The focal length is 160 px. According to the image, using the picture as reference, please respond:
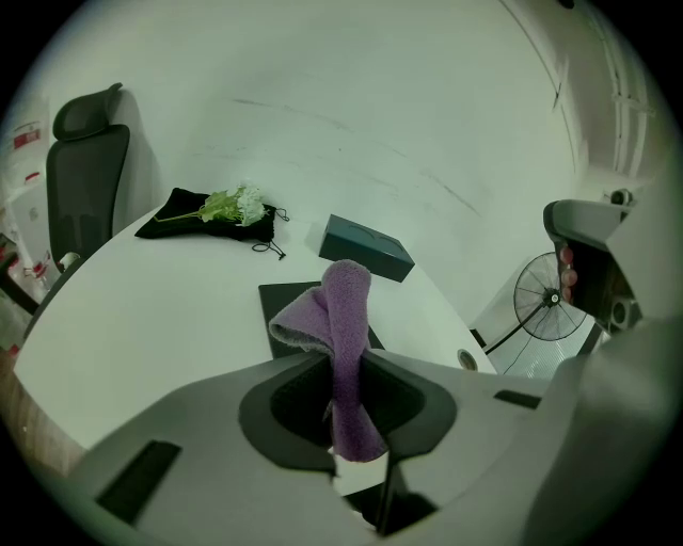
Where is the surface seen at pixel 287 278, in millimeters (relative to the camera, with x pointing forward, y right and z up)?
(289, -103, -11)

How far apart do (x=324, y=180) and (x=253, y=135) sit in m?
0.24

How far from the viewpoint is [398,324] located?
0.990 ft

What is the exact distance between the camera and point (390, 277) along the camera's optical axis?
425 mm

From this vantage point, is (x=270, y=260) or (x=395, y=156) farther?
(x=395, y=156)

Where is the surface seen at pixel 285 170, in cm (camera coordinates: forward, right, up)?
(40.4, -16.6, 29.8)

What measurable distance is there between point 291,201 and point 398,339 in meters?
0.47

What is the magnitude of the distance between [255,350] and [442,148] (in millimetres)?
741

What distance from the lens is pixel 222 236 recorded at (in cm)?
29.8

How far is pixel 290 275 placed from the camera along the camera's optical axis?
299 millimetres

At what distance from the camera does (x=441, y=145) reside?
16.46 inches

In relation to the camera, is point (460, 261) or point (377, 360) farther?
point (460, 261)

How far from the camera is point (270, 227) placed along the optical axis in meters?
0.33

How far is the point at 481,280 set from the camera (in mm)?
990

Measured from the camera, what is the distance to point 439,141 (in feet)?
1.34

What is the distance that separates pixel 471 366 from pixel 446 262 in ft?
2.10
